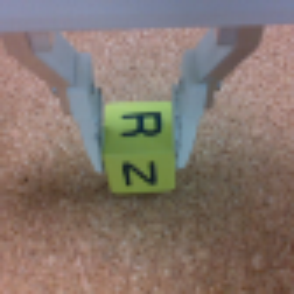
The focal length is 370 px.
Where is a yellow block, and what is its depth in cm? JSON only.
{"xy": [138, 152], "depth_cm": 17.5}
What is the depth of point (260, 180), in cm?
20.2
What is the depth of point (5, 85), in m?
0.261
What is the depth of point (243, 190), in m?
0.198
